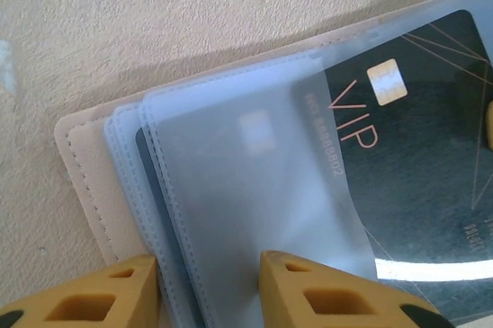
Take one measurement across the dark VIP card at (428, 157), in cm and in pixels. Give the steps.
Physical size ≈ 8.6 cm
Edge pixels: (399, 37), (468, 319)
Apparent size = sqrt((468 - 399)^2 + (319 - 37)^2) = 290 px
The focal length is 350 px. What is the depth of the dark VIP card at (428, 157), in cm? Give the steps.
Distance = focal length * physical size / apparent size = 350 * 8.6 / 290 = 10.4 cm
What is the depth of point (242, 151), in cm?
9.3
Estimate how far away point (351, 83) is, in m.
0.096
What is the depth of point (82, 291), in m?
0.071
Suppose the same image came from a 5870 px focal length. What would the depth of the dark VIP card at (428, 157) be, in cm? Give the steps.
Distance = focal length * physical size / apparent size = 5870 * 8.6 / 290 = 174.1 cm
